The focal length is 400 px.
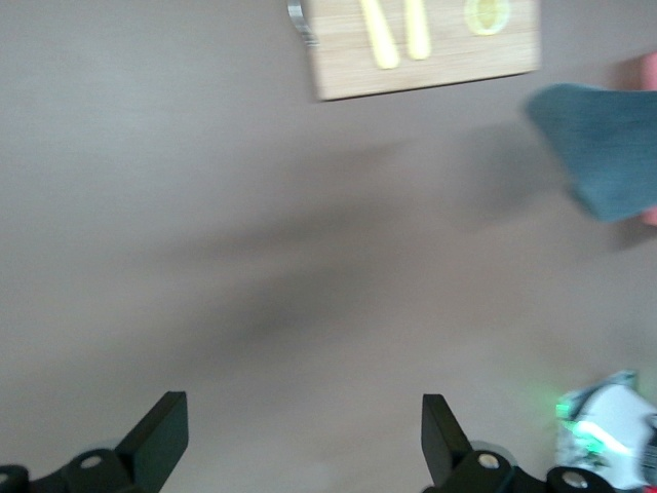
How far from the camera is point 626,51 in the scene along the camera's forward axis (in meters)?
0.643

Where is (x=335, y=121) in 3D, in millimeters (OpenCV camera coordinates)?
(4, -168, 517)

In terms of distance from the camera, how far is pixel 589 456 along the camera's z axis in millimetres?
803

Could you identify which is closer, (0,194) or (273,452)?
(0,194)

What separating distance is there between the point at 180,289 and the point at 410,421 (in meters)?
0.442

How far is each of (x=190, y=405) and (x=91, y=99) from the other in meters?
0.397

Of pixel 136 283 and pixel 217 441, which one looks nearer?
pixel 136 283

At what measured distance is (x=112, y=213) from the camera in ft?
1.502

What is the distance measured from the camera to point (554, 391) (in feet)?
2.569

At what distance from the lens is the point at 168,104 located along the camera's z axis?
0.451 metres

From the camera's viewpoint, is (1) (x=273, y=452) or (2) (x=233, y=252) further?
(1) (x=273, y=452)

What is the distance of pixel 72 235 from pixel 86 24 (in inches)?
8.87

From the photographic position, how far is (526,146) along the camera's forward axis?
2.042ft

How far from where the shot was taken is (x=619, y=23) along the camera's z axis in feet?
2.050

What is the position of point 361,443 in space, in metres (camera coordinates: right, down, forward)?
(0.050, 0.318, 0.654)

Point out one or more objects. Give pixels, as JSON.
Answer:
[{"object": "cloth", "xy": [607, 144]}]

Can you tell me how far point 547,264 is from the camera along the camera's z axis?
0.697m

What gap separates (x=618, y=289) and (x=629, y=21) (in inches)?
18.57
